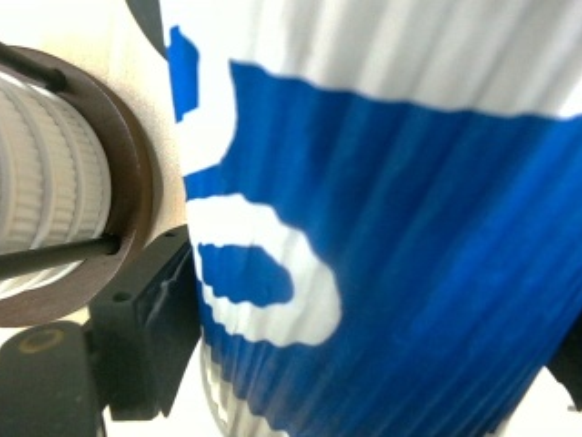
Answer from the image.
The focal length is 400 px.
The spot at 55,82 is at a depth of 146 millimeters.
Ranking the spot at 99,155 and the spot at 40,162 by depth, the farther comes out as the spot at 99,155.
Of the spot at 50,213 and the spot at 150,186, the one in front from the camera's view is the spot at 50,213.
From the lens, the spot at 59,259 is about 122 millimeters away.
